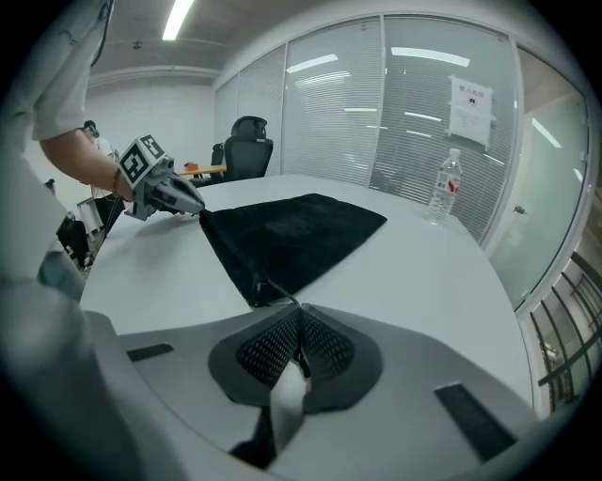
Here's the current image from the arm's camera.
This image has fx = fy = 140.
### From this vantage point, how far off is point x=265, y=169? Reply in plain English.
Maybe 117.6 centimeters.

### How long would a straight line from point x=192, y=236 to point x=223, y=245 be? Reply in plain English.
I get 8.2 centimeters.

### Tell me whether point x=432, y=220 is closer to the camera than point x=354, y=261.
no

